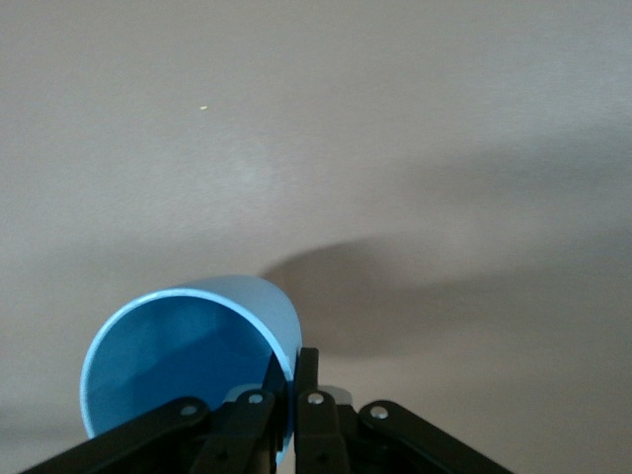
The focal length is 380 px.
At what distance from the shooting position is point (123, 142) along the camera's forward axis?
0.845 feet

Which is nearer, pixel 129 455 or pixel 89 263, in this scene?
pixel 129 455

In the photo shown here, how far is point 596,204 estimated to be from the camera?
21.6 cm

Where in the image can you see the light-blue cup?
(189, 355)

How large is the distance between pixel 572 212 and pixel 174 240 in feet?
0.82

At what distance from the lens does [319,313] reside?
0.25 metres

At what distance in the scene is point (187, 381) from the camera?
0.19 m

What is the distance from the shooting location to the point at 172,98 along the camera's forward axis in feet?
0.81

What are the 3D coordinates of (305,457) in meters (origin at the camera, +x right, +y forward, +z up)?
(-0.003, 0.087, -0.050)

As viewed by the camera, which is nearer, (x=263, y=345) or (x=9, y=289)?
(x=263, y=345)

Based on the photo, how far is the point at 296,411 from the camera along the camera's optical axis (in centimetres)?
11.5

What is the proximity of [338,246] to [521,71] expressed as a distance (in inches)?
5.69

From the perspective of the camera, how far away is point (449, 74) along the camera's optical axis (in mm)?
218

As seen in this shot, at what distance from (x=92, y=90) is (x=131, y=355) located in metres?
0.19

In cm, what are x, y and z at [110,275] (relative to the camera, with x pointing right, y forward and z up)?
(-15.2, 27.6, -2.5)

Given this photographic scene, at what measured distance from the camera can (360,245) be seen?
24.2cm

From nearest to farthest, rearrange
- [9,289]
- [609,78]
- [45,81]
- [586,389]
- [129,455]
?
1. [129,455]
2. [609,78]
3. [586,389]
4. [45,81]
5. [9,289]

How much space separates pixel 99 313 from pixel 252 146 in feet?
0.56
